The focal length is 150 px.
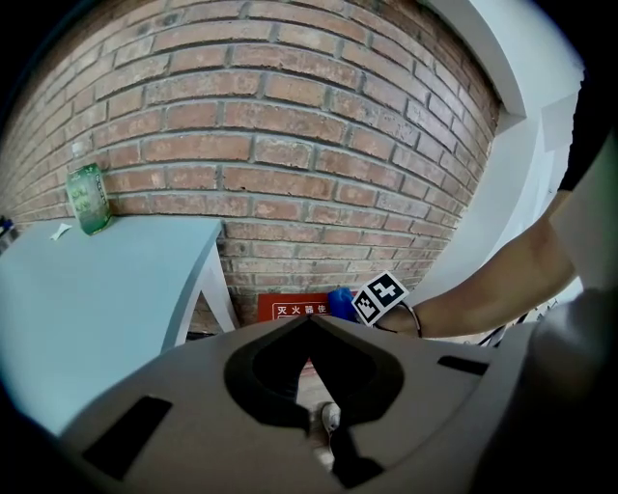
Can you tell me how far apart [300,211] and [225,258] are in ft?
0.773

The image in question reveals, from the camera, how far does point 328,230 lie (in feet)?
1.237

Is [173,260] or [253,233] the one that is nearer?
[173,260]

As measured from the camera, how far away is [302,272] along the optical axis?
0.451 meters

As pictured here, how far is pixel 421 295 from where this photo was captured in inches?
27.47

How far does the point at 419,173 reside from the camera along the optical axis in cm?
32.6

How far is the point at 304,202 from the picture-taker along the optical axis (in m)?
0.319

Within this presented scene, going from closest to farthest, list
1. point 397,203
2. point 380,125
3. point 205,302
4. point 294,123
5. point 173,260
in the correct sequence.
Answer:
point 173,260 → point 294,123 → point 380,125 → point 397,203 → point 205,302

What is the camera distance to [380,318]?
25.9 cm

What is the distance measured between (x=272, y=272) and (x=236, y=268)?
0.351 ft

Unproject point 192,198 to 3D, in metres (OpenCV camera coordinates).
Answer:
(-0.248, -0.100, 0.255)

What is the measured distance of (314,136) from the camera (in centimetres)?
24.2

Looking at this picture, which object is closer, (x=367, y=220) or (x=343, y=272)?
(x=367, y=220)

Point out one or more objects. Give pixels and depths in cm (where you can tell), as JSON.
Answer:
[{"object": "box", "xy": [293, 308], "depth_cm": 38.8}, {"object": "green bottle", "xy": [89, 198]}]

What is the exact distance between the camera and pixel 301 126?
22.7cm

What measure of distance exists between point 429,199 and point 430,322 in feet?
1.278

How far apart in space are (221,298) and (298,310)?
0.212 m

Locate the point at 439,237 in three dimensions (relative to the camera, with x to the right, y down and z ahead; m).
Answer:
(0.577, -0.032, 0.520)
